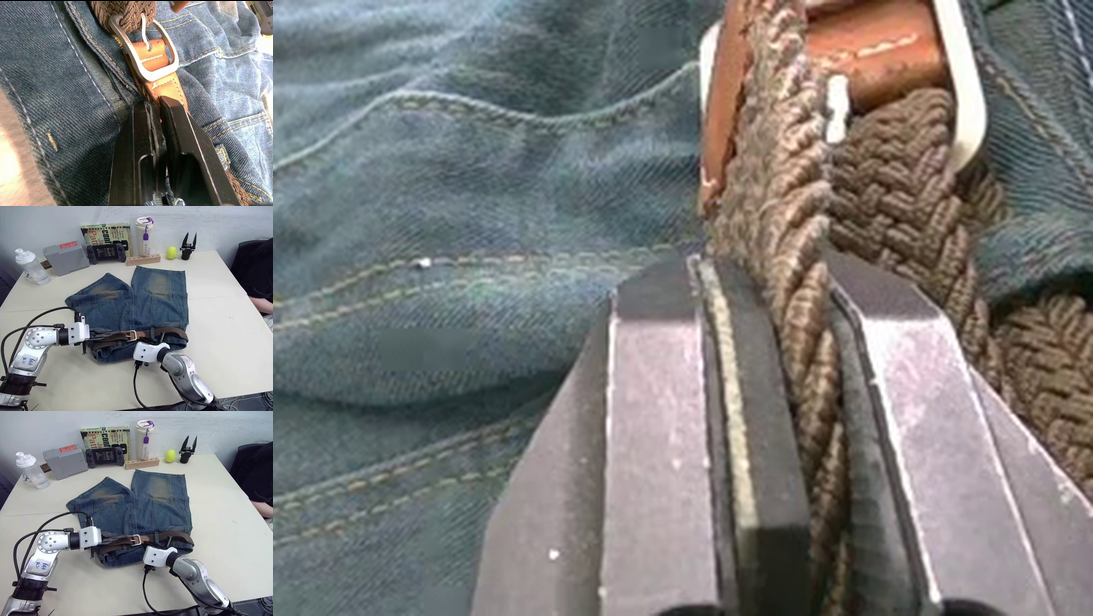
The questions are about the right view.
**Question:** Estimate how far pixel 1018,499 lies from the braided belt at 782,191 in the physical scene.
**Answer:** 32 millimetres

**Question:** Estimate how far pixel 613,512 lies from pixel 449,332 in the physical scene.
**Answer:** 139 millimetres

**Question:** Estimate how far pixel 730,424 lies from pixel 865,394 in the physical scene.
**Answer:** 9 millimetres

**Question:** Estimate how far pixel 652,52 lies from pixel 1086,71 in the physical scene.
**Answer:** 82 millimetres

